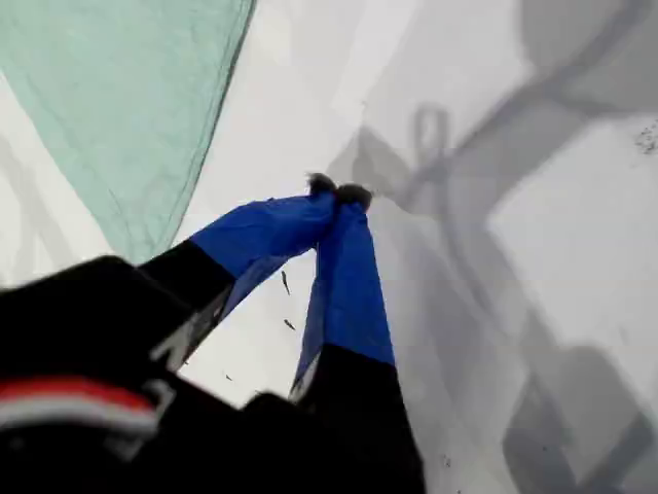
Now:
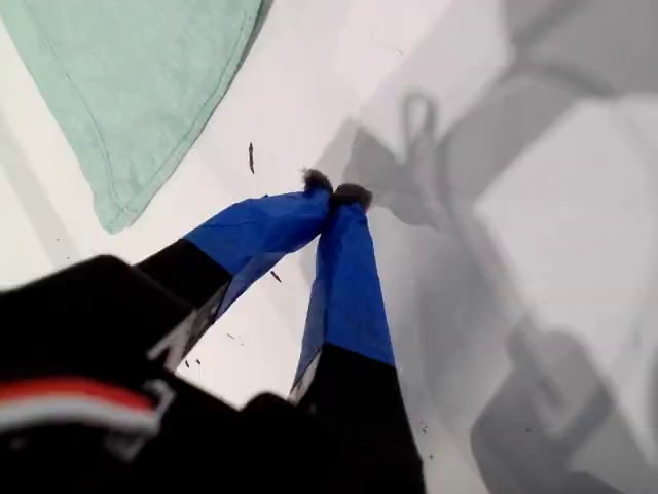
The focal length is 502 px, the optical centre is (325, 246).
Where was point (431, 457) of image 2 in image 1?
out of view
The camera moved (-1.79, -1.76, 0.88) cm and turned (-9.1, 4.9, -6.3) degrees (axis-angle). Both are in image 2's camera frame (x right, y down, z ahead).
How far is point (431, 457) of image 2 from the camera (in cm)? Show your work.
Same point in image 1: out of view, so can't triangulate
Estimated depth ~ 20.2 cm
